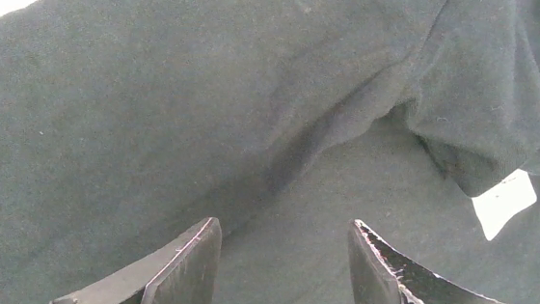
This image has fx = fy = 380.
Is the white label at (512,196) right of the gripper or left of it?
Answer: right
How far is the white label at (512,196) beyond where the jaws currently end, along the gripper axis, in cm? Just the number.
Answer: 7.1
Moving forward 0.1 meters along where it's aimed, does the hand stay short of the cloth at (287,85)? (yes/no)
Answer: no
